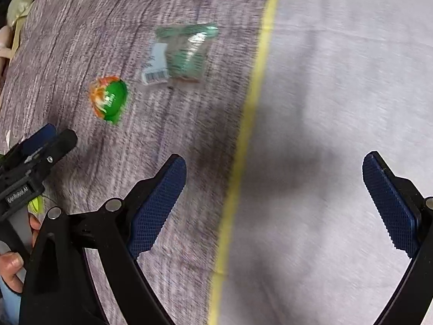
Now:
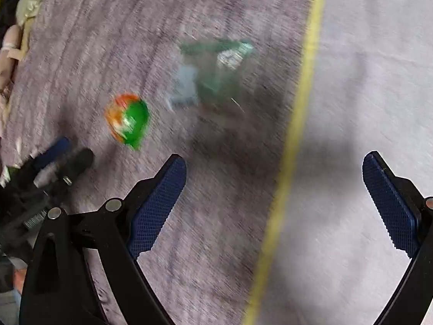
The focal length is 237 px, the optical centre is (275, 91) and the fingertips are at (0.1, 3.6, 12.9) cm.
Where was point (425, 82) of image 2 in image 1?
[376, 55]
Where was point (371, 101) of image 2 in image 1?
[321, 71]
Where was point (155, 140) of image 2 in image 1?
[132, 115]
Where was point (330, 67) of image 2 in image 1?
[283, 43]
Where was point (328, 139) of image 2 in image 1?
[281, 105]
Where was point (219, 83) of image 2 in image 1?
[187, 61]
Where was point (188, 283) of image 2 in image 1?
[158, 251]
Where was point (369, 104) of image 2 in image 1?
[319, 73]
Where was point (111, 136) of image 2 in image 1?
[93, 114]
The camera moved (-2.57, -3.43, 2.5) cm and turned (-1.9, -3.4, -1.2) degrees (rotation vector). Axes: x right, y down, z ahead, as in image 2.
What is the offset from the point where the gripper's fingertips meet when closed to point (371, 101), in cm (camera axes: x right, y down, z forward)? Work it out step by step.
Same point in image 1: (321, 71)
Lens distortion: small
Without the rotation = (321, 71) rotated by (1.9, 3.4, 1.2) degrees = (336, 64)
Parallax in y = 64 - 101 = -37 px
Pixels from centre = 64 - 91 = -27 px
Depth = (focal length * move down - pixels from centre * move ahead) / parallax = (237 * (-3.43) - (-27) * 2.5) / (-37) = (-812.91 - (-67.5)) / (-37) = -745.41 / (-37) = 20.1 cm
Right of the camera ≈ 8.7 cm
Down from the camera ≈ 0.9 cm
Offset = (right, down, depth) - fingertips = (8.7, 0.9, 20.1) - (0.1, 3.6, 12.9) = (8.6, -2.7, 7.2) cm
Between the fingers? no
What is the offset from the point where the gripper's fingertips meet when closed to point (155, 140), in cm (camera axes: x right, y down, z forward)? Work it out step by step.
Same point in image 1: (132, 115)
Lens distortion: too large to triangulate
Estimated depth ≈ 21.1 cm
Right of the camera ≈ -12.0 cm
Down from the camera ≈ 4.9 cm
Offset = (right, down, depth) - fingertips = (-12.0, 4.9, 21.1) - (0.1, 3.6, 12.9) = (-12.1, 1.3, 8.2) cm
Between the fingers? no
